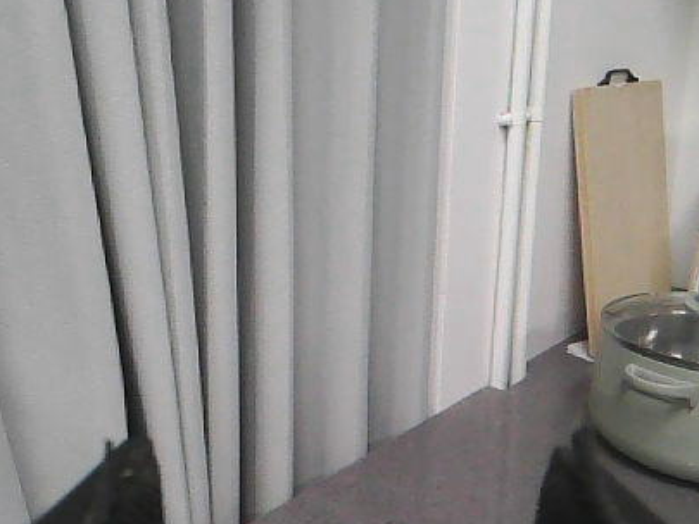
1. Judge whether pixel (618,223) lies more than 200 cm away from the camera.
no
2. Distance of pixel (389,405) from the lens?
97.9 cm
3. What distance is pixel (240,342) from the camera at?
80.0 cm
